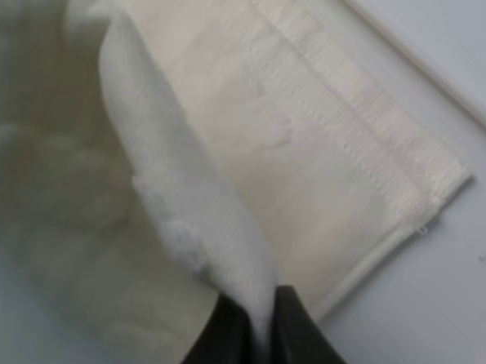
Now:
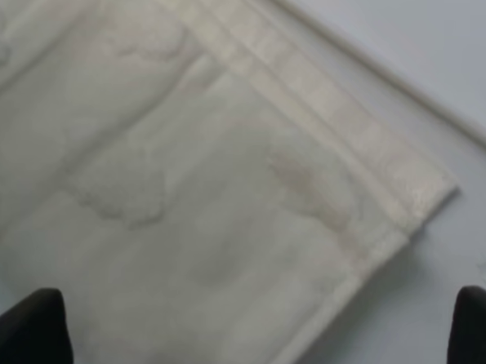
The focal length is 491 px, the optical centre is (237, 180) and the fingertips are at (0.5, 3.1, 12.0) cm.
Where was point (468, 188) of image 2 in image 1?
[483, 178]
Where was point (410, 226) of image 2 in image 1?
[428, 213]
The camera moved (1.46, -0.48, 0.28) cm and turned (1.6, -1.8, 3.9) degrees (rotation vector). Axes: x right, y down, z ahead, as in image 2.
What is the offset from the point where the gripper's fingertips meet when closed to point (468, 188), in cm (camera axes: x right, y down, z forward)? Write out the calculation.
Match in image 1: (483, 178)
Lens distortion: small
Without the rotation = (483, 178) rotated by (-1.6, 1.8, -3.9) degrees = (502, 174)
Shift in x = 502 - 468 = 34 px
Pixels from centre = 502 - 237 = 265 px
Depth = (focal length · move right - pixels from centre · move ahead) / shift = (491 · 1.46 - 265 · 0.28) / 34 = (716.86 - 74.2) / 34 = 642.66 / 34 = 18.9 cm
Right of the camera = (x - centre x) · depth / focal length = (468 - 237) · 18.9 / 491 = 8.9 cm
Down from the camera = (y - centre y) · depth / focal length = (188 - 180) · 18.9 / 491 = 0.3 cm
Offset = (right, down, depth) - fingertips = (8.9, 0.3, 18.9) - (0.5, 3.1, 12.0) = (8.4, -2.8, 6.9) cm
Between the fingers? no
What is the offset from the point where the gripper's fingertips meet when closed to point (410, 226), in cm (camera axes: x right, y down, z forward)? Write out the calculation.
Match in image 1: (428, 213)
Lens distortion: small
Without the rotation = (428, 213) rotated by (-1.6, 1.8, -3.9) degrees = (449, 214)
Shift in x = 449 - 410 = 39 px
Pixels from centre = 449 - 237 = 212 px
Depth = (focal length · move right - pixels from centre · move ahead) / shift = (491 · 1.46 - 212 · 0.28) / 39 = (716.86 - 59.36) / 39 = 657.5 / 39 = 16.9 cm
Right of the camera = (x - centre x) · depth / focal length = (410 - 237) · 16.9 / 491 = 6.0 cm
Down from the camera = (y - centre y) · depth / focal length = (226 - 180) · 16.9 / 491 = 1.6 cm
Offset = (right, down, depth) - fingertips = (6.0, 1.6, 16.9) - (0.5, 3.1, 12.0) = (5.5, -1.5, 4.9) cm
Between the fingers? no
